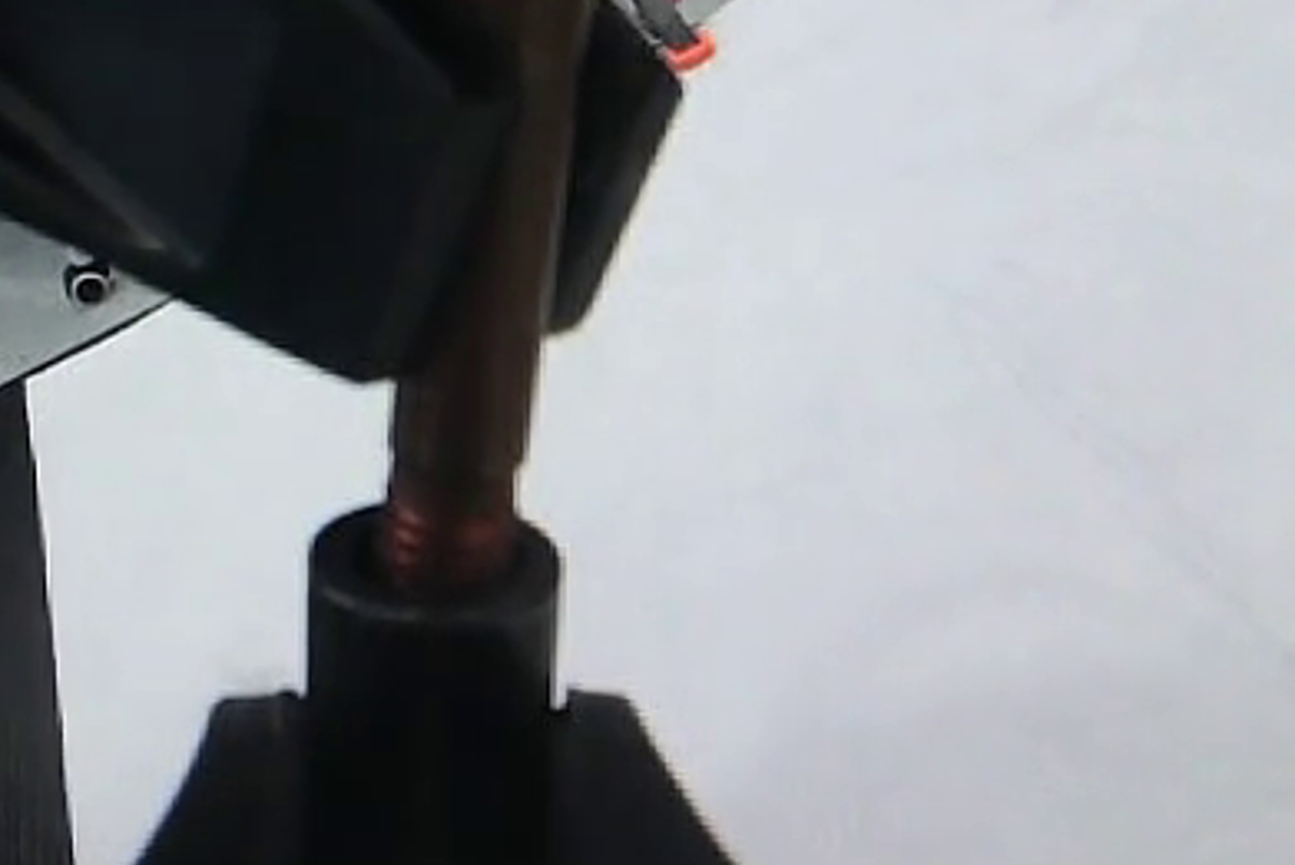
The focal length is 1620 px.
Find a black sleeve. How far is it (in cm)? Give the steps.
Pixel: (425, 750)
Edge pixels: (306, 762), (547, 781)
Span in pixels = sqrt((547 - 306)^2 + (781 - 762)^2) = 242 px
Physical span: about 1.6 cm
Distance = focal length * physical span / span in pixels = 1620 * 1.6 / 242 = 10.7 cm
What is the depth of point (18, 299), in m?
2.135
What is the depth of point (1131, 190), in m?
0.491
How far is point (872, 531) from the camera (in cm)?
44.1
